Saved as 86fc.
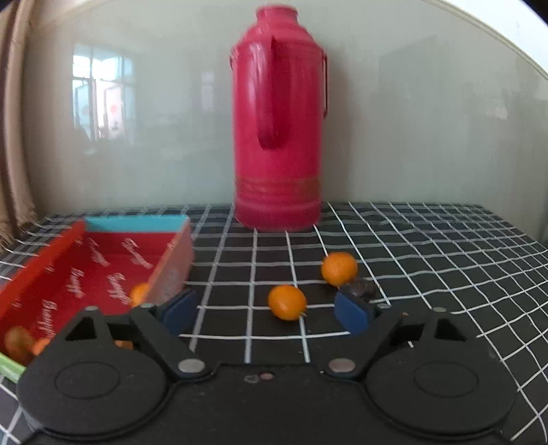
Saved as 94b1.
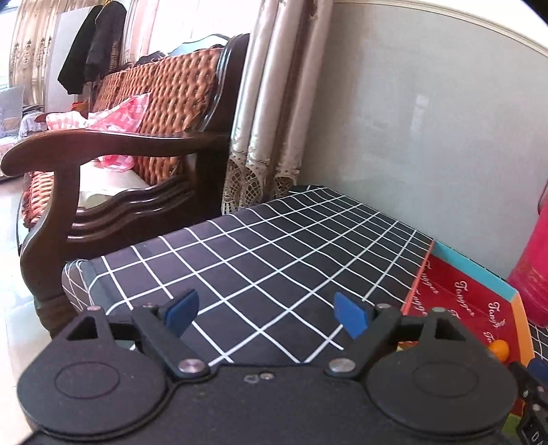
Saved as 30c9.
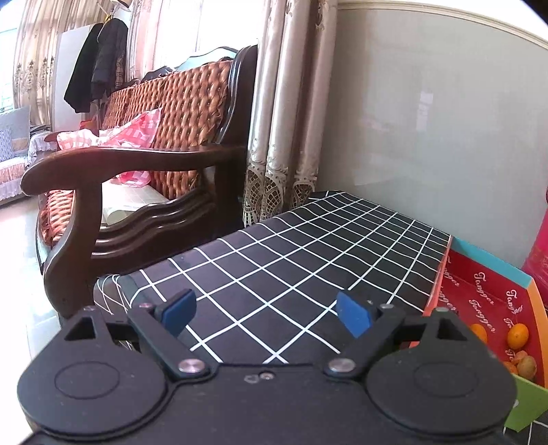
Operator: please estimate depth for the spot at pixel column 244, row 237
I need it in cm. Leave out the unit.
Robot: 35.0
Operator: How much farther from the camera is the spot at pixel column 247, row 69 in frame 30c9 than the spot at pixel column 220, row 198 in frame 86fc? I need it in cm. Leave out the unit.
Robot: 9.2
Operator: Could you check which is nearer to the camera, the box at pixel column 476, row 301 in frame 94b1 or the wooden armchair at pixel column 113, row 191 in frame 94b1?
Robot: box
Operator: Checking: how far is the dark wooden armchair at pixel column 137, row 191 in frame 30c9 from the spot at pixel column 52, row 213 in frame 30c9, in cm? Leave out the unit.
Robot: 29.4
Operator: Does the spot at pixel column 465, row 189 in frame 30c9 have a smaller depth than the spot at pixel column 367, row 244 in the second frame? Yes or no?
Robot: No.
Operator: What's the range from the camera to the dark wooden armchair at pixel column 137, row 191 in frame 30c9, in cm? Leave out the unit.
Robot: 72.1
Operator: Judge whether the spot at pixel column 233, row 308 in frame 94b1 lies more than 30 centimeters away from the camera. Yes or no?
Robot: No.
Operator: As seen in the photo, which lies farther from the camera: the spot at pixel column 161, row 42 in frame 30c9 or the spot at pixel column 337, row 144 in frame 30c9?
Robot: spot at pixel column 161, row 42 in frame 30c9
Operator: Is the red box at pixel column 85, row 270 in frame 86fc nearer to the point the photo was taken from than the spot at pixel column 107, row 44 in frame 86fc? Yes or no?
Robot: Yes.
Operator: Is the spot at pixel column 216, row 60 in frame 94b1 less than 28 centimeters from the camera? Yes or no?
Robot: No.
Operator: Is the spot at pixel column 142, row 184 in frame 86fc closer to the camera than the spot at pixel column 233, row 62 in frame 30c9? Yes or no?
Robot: Yes.
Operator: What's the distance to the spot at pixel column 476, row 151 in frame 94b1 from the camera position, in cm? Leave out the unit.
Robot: 37.4
